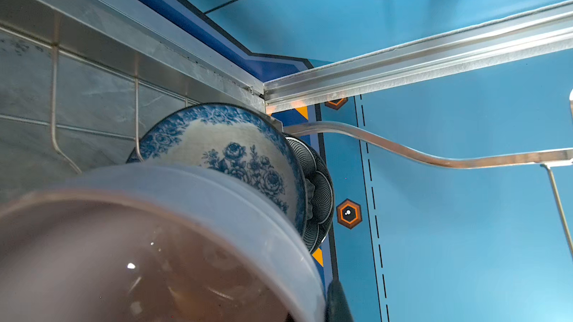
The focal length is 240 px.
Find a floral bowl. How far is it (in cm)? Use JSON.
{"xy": [217, 136], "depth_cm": 17.5}
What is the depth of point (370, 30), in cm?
32.4
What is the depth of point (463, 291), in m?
0.357
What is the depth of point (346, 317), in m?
0.073
